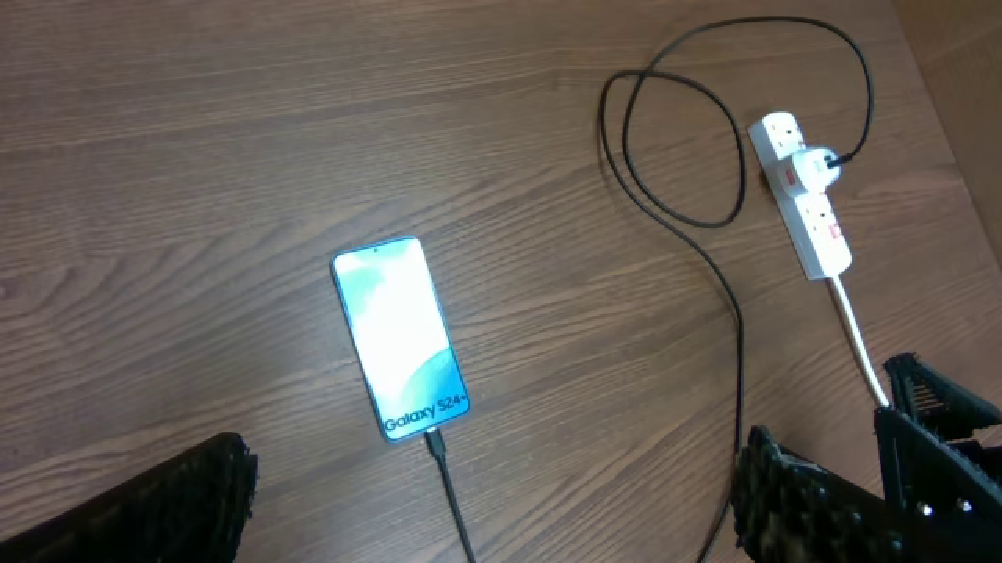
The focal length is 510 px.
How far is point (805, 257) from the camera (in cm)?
60.9
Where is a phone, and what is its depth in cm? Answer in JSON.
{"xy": [384, 283], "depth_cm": 42.1}
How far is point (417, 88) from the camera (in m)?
0.474
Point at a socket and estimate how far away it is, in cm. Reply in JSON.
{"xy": [799, 174], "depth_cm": 56.7}
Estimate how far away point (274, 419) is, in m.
0.381
